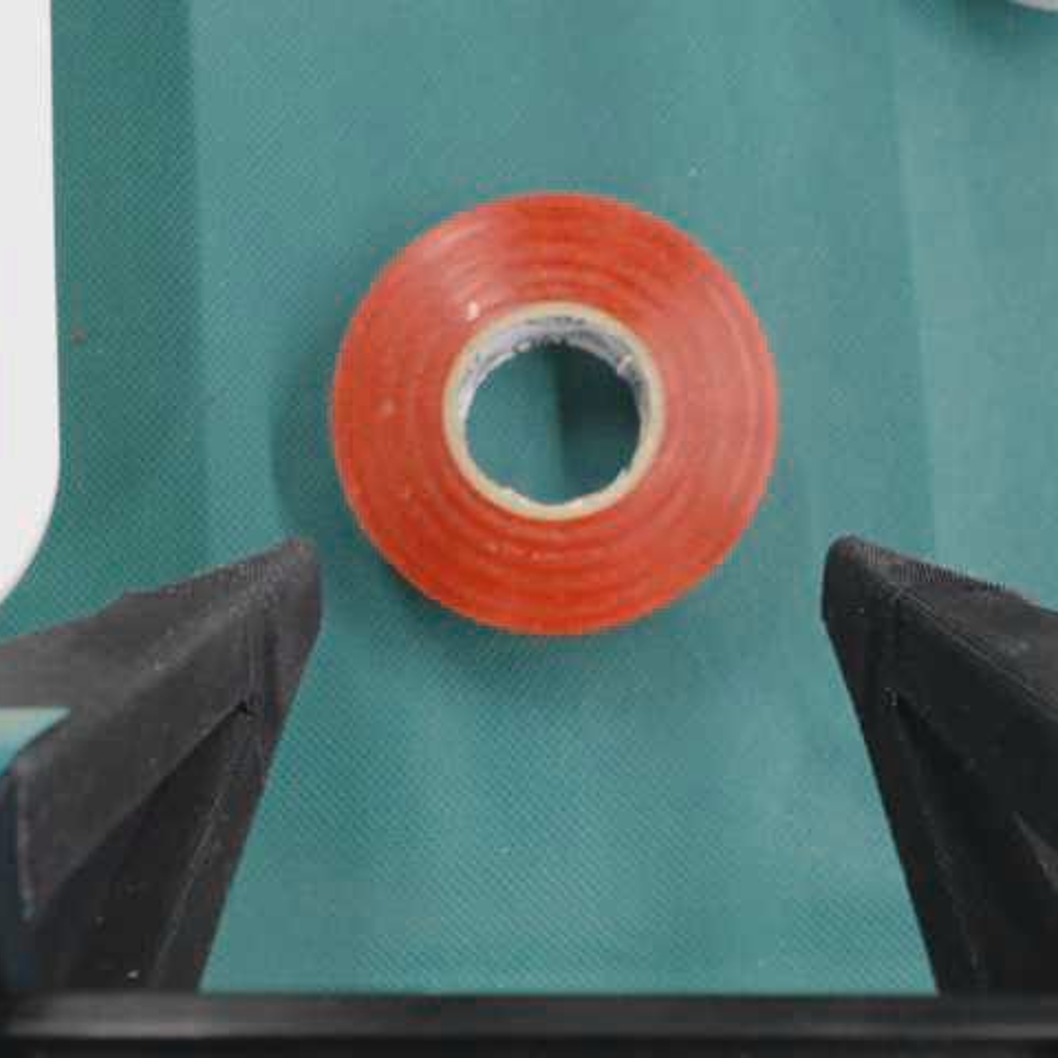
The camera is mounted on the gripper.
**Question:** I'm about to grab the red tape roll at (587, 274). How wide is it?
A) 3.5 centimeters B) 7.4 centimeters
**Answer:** B) 7.4 centimeters

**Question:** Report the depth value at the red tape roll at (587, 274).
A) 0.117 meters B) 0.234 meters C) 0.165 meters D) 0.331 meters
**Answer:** B) 0.234 meters

